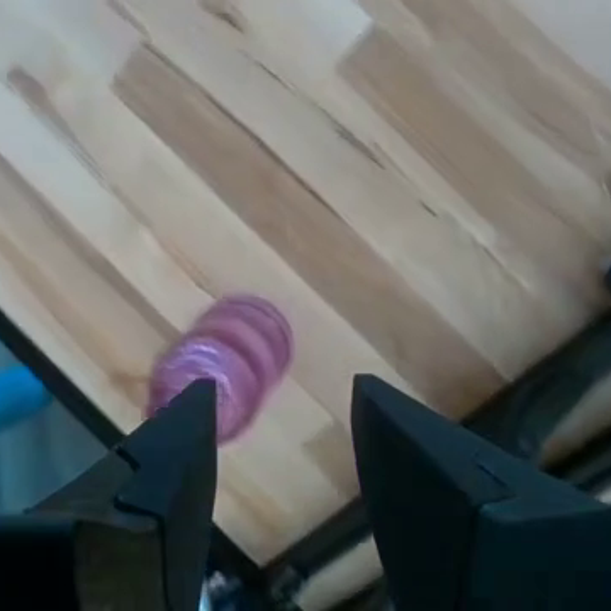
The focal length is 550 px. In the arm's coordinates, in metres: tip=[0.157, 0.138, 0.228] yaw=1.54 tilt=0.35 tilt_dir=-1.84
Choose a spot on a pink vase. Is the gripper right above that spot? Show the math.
Pink vase: pixel (226, 367)
Where the gripper would land: (388, 233)
Offset right in the image ≈ -0.067 m
Offset up in the image ≈ -0.059 m
Image right, in the arm's axes = (cos(yaw), sin(yaw)) = (cos(1.54), sin(1.54)) = (0.031, 1.000)
Image up, in the arm's axes = (-sin(yaw), cos(yaw)) = (-1.000, 0.031)
Move = offset right × image right + offset up × image up = -0.067 × (0.031, 1.000) + (-0.059) × (-1.000, 0.031) = (0.057, -0.069) m
New position = tip + move = (0.157, 0.138) + (0.057, -0.069) = (0.214, 0.069) m
Length of the move = √(0.057² + (-0.069)²) = 0.089 m
Lined up (within 0.02 m)? 0.089 ≥ 0.02, so no
